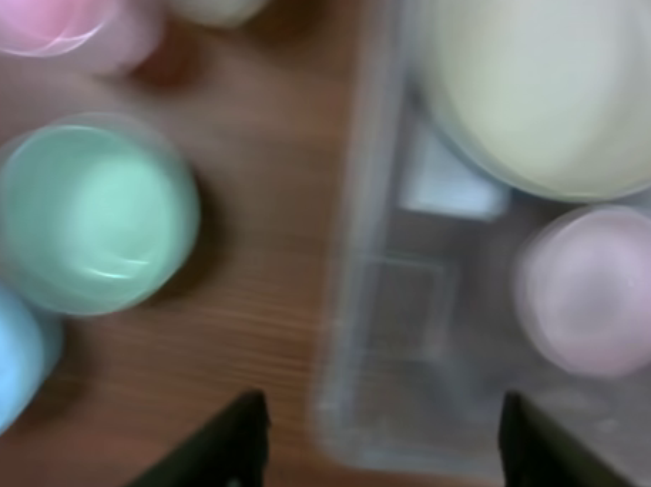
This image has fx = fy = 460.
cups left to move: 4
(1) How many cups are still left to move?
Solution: There are 4 cups left to move.
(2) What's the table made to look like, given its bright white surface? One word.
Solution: Wood
(3) What's the fingertip-to-target distance if the target is the green bowl at (87, 214)? Reply in plain English.
Solution: Straight-line range from the fingertips to the green bowl at (87, 214): 32.6 cm.
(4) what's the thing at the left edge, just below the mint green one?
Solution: It's a light blue cup, partly cut off by the edge of the picture.
(5) how far away is the cream bowl at (586, 86) from the camera in this shot
Answer in a sentence.
Solution: The cream bowl at (586, 86) lies at roughly 32.7 cm from the camera.
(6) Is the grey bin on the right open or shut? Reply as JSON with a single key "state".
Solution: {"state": "open"}
(7) In the left-right direction, how far is the pink cup at (37, 14) from the fingers? Answer in a sentence.
Solution: The left/right gap between the gripper fingers and the pink cup at (37, 14) measures 20.2 cm left.
